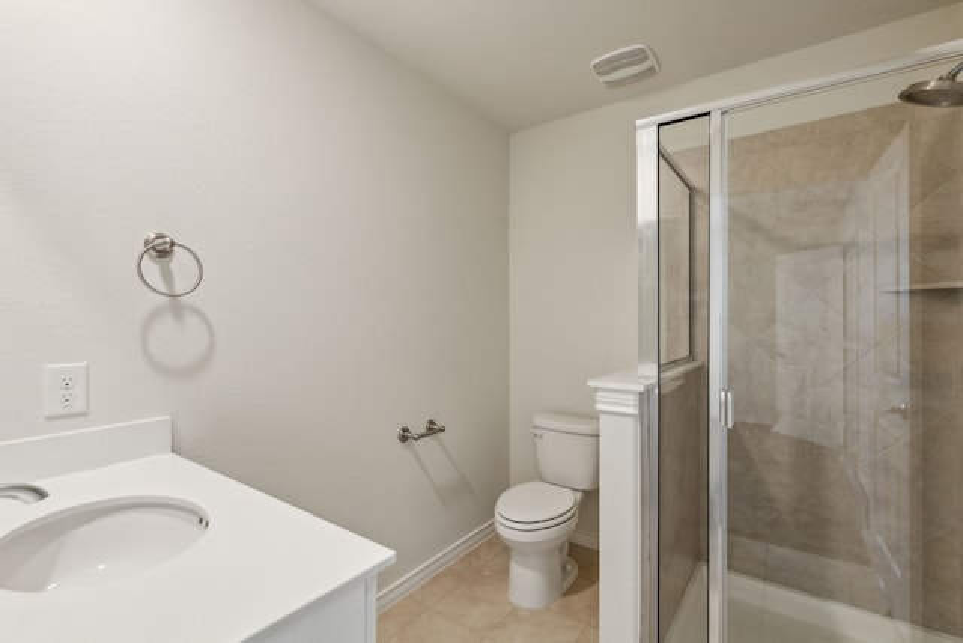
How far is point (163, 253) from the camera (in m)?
1.267
